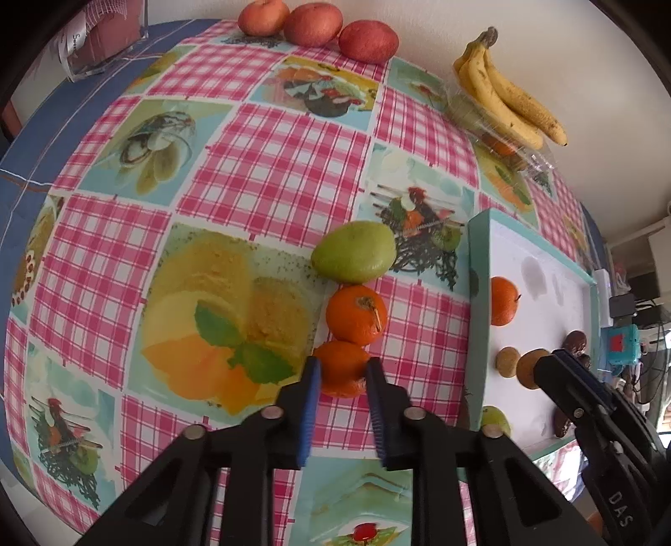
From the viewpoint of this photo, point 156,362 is 12 cm away.
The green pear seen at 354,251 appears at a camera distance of 14 cm.
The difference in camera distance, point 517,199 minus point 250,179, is 9 cm.
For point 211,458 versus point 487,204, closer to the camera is point 211,458.
